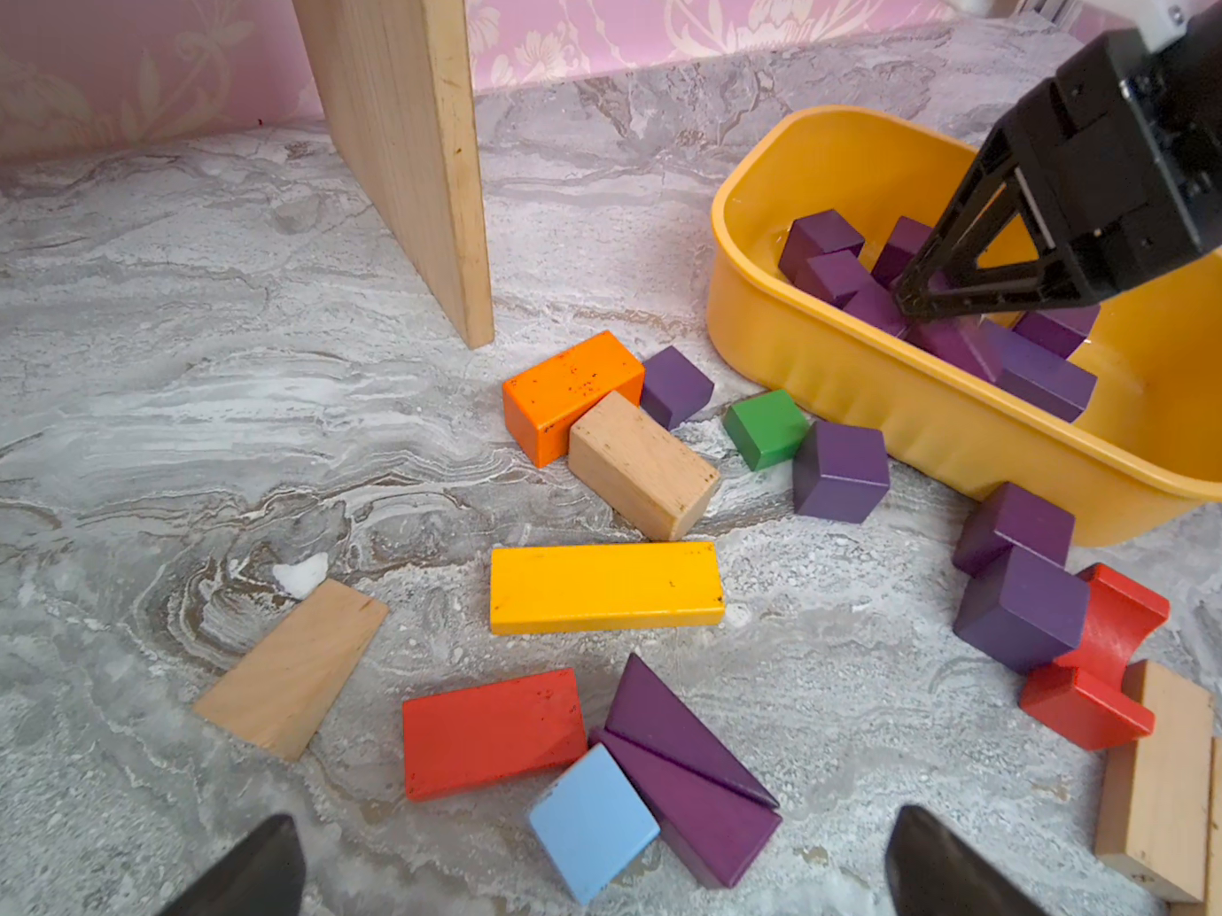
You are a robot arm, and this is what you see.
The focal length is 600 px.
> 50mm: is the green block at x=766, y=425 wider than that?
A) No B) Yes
A
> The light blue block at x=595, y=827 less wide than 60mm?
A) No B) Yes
B
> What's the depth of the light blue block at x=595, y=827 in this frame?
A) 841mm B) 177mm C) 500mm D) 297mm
B
